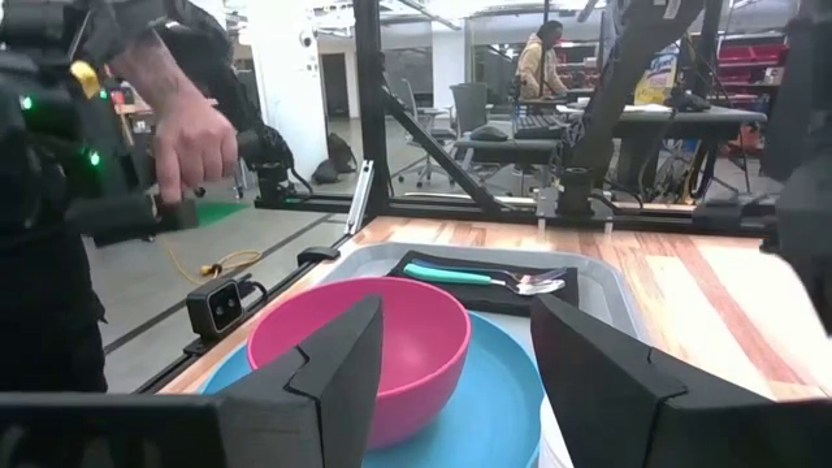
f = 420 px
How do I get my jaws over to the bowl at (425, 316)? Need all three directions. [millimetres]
left 4 millimetres / down 130 millimetres / forward 209 millimetres
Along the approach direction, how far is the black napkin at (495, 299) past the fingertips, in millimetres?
335 millimetres
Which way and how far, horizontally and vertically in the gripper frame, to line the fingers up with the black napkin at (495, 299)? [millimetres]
right 80 millimetres / down 184 millimetres
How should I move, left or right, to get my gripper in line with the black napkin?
right
